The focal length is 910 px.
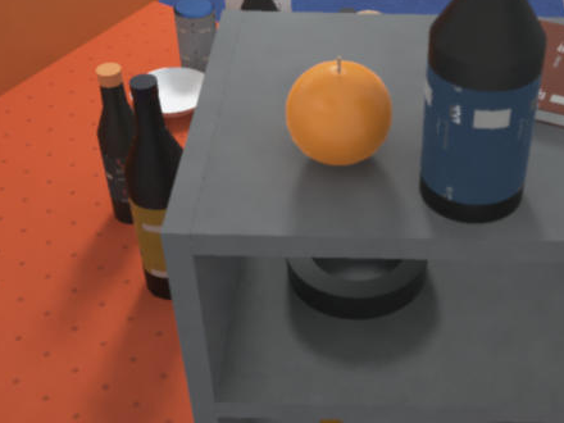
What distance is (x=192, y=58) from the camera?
1509 mm

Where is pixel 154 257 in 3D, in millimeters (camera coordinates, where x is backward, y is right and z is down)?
(-1118, -152, 54)

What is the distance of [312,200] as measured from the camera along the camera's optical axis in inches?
21.63

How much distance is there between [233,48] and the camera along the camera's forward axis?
26.88 inches

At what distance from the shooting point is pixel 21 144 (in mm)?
1424

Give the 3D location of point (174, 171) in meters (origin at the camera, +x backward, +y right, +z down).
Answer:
(-1.044, -0.120, -0.046)

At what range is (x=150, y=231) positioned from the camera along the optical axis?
1.09 meters

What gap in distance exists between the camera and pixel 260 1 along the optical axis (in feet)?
4.12

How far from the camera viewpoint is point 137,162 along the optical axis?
1.04 metres

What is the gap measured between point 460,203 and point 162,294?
2.287ft

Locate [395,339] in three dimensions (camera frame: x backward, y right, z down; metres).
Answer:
(-0.668, 0.083, 0.094)

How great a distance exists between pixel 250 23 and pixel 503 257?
296mm

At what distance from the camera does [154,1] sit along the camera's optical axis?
5.727 feet

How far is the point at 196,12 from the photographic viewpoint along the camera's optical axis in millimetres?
1464
